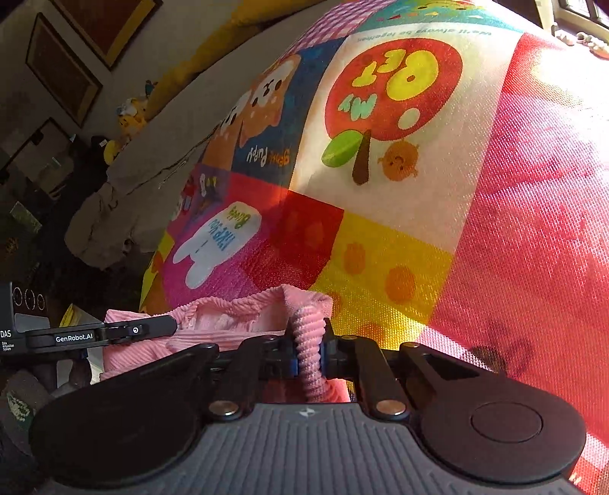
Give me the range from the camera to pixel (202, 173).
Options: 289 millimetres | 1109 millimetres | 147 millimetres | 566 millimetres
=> 566 millimetres
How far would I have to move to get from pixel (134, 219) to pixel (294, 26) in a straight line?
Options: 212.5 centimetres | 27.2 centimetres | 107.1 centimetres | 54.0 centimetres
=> 107.1 centimetres
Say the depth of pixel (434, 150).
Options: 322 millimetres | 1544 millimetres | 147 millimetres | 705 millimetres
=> 147 millimetres
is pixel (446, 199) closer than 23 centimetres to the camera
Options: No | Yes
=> Yes
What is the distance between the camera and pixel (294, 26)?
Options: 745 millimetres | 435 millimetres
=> 745 millimetres
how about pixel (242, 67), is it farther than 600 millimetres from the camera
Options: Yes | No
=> Yes
